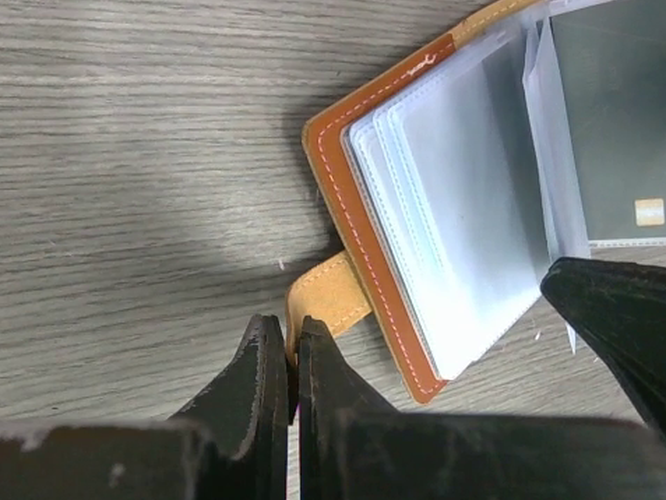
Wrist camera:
Of the point at (588,126) and the point at (197,55), the shallower in depth is the point at (197,55).
The depth of the point at (563,212) is 180 millimetres.
The point at (501,182) and the point at (420,127) sit about 41 millimetres from each other.
Relative to the camera, the point at (182,90) sits at a depth of 131 millimetres.
From the viewpoint of this photo, the point at (501,182) is 179 millimetres away.
As the crow flies, the point at (182,90) to the point at (658,344) is 130 millimetres.
